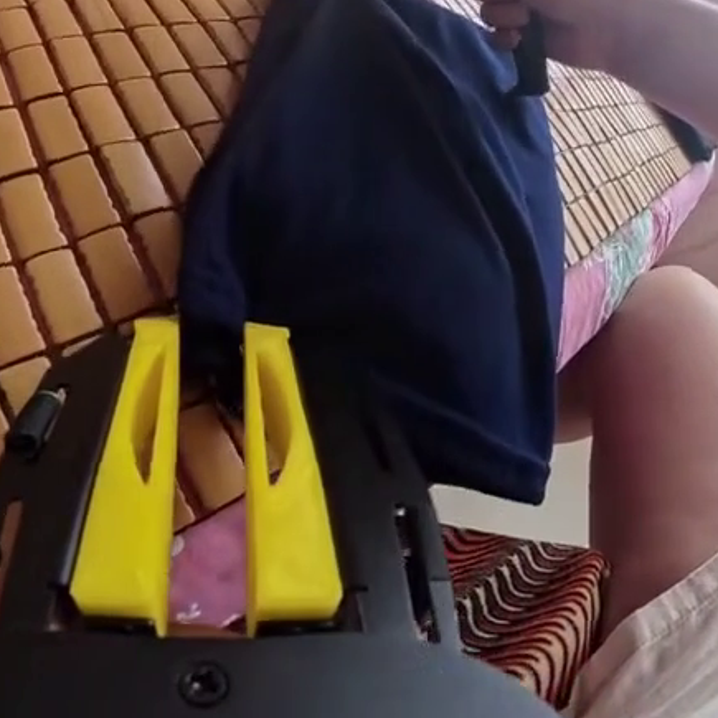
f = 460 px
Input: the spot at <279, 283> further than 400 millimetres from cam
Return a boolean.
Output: false
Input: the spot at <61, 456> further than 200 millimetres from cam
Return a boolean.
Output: false
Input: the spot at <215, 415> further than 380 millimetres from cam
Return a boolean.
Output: false
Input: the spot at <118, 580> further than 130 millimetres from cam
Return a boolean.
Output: false
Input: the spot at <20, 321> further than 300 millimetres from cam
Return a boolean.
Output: false
